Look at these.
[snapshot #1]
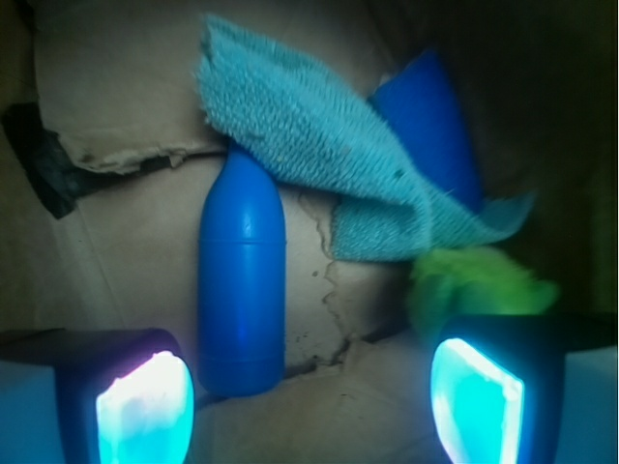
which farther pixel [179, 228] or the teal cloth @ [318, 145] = pixel [179, 228]
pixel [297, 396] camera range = 5.5 inches
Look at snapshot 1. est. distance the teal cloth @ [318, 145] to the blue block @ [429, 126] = 1.8 inches
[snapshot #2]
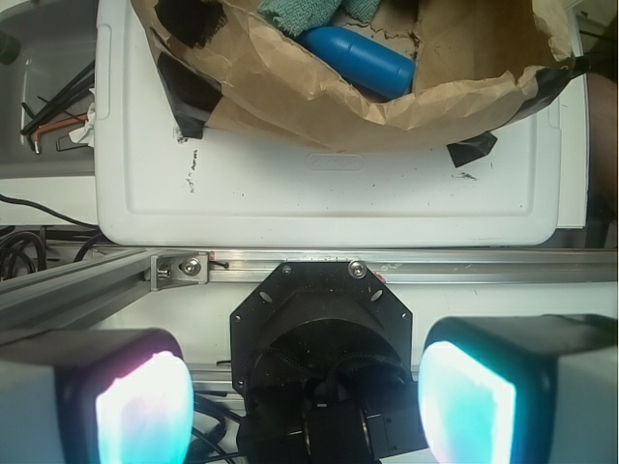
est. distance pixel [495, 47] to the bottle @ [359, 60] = 4.8 inches
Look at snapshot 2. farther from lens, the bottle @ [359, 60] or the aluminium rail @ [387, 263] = the aluminium rail
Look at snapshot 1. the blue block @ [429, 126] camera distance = 4.7 inches
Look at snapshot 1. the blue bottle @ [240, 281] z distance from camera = 4.5 inches
